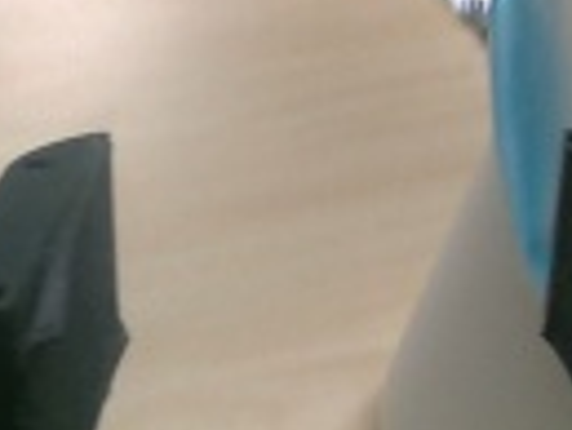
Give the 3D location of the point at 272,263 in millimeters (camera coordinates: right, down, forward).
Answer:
(-5, 16, 317)

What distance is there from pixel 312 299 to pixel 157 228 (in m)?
0.055

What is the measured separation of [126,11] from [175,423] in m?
0.195

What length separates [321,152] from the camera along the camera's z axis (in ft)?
1.186

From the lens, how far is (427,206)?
0.355 meters

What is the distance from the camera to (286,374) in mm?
288

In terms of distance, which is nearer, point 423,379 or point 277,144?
point 423,379

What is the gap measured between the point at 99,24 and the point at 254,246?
12.7 centimetres

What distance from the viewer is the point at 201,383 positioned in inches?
10.98

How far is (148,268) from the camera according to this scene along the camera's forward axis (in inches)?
11.92

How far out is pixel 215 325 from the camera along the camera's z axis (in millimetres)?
294

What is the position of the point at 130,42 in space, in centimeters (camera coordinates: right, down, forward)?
(-6.3, -7.0, 38.2)

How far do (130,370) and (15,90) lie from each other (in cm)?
12.5

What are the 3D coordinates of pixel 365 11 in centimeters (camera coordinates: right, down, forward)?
(3.6, -9.4, 43.9)

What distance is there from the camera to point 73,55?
0.368 meters

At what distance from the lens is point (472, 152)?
384 mm

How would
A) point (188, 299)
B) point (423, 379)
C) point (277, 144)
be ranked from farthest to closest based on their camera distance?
point (277, 144), point (188, 299), point (423, 379)

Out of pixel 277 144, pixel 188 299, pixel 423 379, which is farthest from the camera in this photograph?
pixel 277 144

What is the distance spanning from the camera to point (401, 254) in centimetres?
33.5

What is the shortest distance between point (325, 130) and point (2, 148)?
122mm

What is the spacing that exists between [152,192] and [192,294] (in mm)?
44
